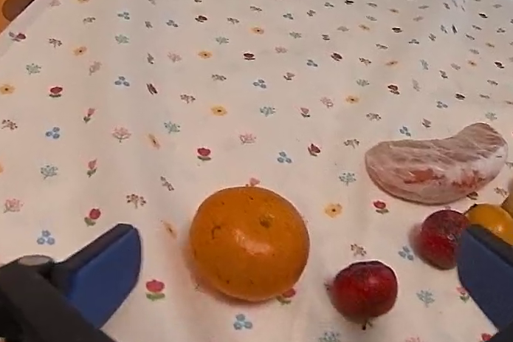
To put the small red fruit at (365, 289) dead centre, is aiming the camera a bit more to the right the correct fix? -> yes
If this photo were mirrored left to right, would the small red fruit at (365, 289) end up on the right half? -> no
